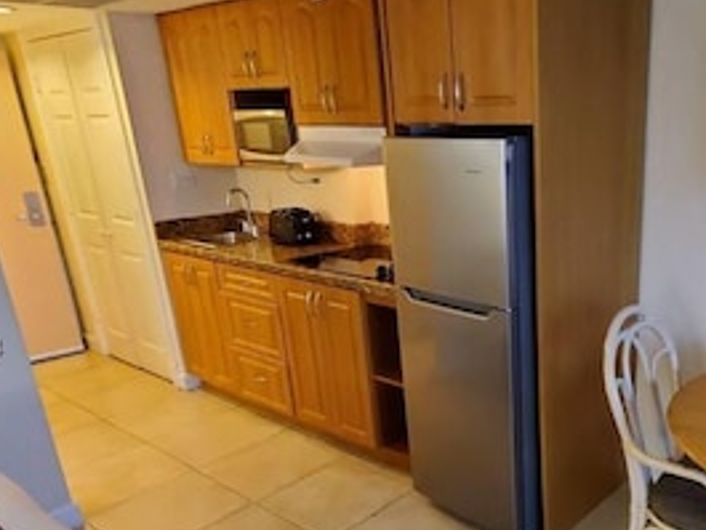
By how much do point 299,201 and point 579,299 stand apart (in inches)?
85.2

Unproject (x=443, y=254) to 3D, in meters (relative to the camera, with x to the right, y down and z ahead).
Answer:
(0.35, -0.03, 2.36)

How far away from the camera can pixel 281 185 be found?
4.23 m

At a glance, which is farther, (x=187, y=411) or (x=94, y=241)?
(x=94, y=241)

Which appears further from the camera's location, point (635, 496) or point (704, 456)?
point (635, 496)

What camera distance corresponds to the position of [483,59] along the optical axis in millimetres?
2186

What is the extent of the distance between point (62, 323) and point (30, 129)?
1.33m

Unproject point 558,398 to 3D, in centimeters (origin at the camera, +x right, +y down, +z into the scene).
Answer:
(77, 50, 228)

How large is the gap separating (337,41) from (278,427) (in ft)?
6.56

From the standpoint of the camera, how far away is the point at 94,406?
4.33 metres

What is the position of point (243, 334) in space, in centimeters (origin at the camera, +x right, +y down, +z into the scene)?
(-53, 41, 379)

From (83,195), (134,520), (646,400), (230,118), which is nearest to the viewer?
(646,400)

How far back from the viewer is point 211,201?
4.49 meters

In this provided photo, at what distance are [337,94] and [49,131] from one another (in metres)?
2.51

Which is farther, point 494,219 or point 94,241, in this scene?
point 94,241

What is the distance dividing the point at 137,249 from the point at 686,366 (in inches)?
130

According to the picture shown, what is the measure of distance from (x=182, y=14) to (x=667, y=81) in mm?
2674

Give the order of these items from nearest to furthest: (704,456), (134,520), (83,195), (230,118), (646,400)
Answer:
(704,456)
(646,400)
(134,520)
(230,118)
(83,195)

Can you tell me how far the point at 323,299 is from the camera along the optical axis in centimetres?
317

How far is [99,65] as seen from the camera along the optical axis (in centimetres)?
420

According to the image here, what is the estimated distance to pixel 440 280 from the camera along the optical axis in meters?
2.40

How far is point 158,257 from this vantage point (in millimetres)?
4283

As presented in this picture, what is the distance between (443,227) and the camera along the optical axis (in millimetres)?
2333
